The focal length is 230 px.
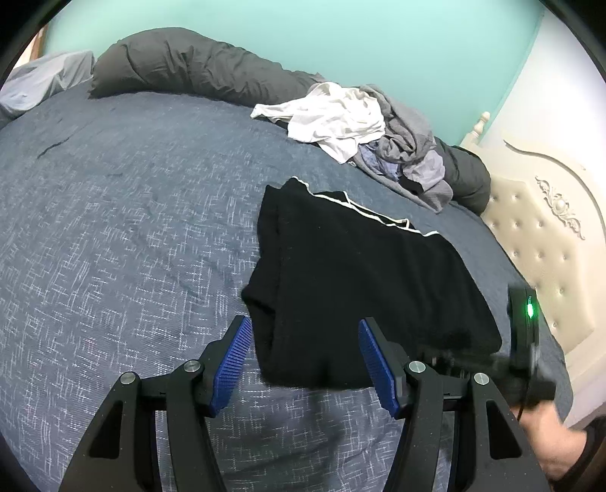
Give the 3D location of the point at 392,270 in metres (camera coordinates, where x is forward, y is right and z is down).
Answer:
(0.316, 0.124, 0.016)

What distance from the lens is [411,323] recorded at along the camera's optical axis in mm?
262

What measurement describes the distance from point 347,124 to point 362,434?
0.698 meters

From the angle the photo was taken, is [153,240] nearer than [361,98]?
Yes

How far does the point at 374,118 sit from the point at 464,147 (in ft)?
3.044

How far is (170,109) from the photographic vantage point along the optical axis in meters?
0.425

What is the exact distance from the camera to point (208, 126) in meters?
0.421

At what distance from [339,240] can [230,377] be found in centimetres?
22.8

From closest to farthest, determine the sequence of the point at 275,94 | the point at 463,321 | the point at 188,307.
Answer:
the point at 188,307, the point at 463,321, the point at 275,94

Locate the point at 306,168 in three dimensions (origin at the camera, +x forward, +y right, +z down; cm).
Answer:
(46.7, 0.5, -19.0)

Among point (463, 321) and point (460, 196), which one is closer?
point (463, 321)

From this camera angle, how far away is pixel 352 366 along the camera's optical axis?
0.620 feet

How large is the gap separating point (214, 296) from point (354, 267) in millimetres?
158

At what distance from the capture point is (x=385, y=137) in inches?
24.14

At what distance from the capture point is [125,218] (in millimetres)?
196

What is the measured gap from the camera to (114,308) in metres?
0.140

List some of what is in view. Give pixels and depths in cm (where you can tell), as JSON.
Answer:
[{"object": "dark grey duvet", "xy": [189, 64]}, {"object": "cream tufted headboard", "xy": [538, 234]}, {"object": "blue bedcover", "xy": [113, 226], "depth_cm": 18.2}]

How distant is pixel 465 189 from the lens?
2.785 ft
